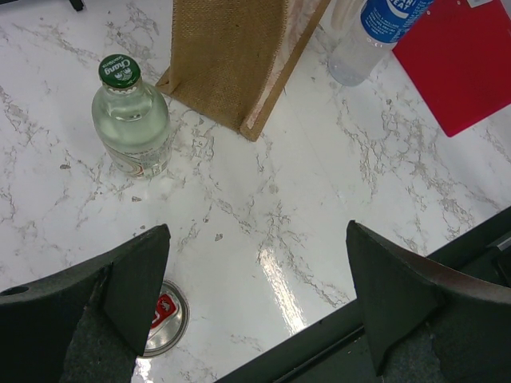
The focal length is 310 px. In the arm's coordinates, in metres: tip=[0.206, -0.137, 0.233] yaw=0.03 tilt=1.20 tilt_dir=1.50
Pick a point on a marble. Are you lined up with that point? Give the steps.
Marble: at (255, 295)
Where the gripper would land, going straight down: (213, 266)
Offset right in the picture: about 0.050 m
Offset up in the picture: about -0.033 m
Picture right, in the arm's axes = (cos(yaw), sin(yaw)) = (cos(0.03), sin(0.03)) = (1.000, 0.030)
Picture up, in the arm's axes = (-sin(yaw), cos(yaw)) = (-0.030, 1.000)
Move = offset right * picture right + offset up * picture up = 0.050 * (1.000, 0.030) + (-0.033) * (-0.030, 1.000) = (0.051, -0.032) m
New position = tip + move = (0.206, -0.137) + (0.051, -0.032) = (0.257, -0.169) m
Distance to move = sqrt(0.051^2 + (-0.032)^2) = 0.060 m
Lined up (within 0.02 m)? 0.060 >= 0.02, so no
